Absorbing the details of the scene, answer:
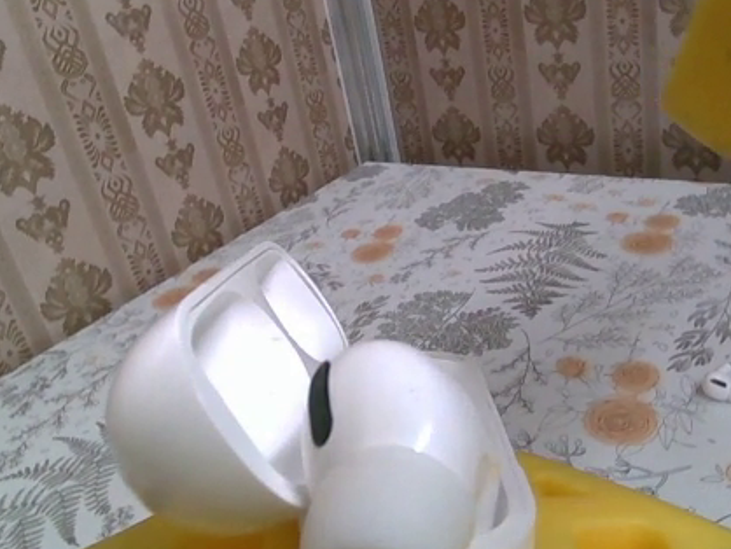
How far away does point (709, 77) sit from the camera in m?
0.097

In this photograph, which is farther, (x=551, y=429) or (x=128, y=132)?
(x=128, y=132)

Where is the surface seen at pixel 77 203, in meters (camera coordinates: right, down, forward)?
(-0.249, -0.062, 0.604)

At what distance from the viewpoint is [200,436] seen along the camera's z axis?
6.2cm

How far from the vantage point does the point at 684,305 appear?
1.488ft

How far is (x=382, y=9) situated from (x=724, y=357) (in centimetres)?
58.7

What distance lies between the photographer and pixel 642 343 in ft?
1.399

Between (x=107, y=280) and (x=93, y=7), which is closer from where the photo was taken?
(x=93, y=7)

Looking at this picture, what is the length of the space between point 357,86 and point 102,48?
0.337m

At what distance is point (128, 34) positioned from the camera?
61.8 centimetres

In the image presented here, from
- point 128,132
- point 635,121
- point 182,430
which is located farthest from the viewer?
point 635,121

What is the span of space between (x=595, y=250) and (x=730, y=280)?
10.9 cm

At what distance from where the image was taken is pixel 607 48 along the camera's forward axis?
0.666 metres

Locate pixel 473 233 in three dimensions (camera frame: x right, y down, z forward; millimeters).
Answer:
(99, -38, 620)

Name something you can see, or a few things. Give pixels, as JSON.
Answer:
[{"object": "white charging case", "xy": [219, 413]}]

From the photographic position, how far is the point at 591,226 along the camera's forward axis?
58.6 centimetres

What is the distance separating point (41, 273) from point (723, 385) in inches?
20.52

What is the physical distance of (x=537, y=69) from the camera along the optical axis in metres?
0.724
